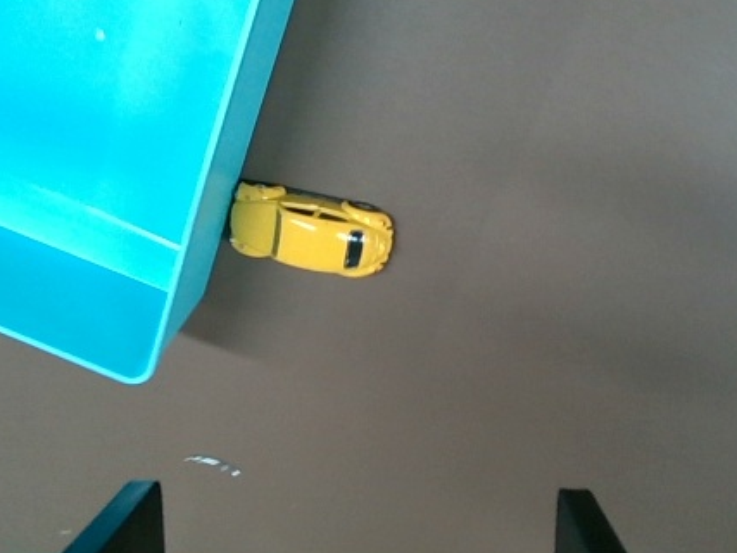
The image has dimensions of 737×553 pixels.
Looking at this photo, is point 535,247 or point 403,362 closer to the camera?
point 535,247

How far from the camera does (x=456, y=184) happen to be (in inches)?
16.85

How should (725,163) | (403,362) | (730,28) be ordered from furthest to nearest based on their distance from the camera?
(403,362) > (725,163) > (730,28)

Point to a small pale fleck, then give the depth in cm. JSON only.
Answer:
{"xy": [211, 462], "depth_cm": 52.9}

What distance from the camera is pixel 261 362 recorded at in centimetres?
49.3

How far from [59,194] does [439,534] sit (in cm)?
37.7

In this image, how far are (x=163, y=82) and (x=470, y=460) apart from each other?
0.339m

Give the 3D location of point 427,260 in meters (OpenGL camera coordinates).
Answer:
(0.040, 0.011, -0.448)

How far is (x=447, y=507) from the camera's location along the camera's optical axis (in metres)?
0.513

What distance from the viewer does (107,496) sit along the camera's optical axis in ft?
1.824

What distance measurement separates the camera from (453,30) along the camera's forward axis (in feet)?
1.300

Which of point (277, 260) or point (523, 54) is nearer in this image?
point (523, 54)

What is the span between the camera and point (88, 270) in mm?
473

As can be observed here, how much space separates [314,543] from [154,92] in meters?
0.363

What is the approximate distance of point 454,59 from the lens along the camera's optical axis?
0.402 m

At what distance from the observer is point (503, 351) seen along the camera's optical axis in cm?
46.2

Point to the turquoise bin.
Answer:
(251, 109)

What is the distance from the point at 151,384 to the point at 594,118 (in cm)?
36.8

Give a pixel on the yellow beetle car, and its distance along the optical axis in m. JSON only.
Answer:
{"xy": [311, 232], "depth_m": 0.417}

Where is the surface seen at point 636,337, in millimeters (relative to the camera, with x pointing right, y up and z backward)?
(182, -42, -445)
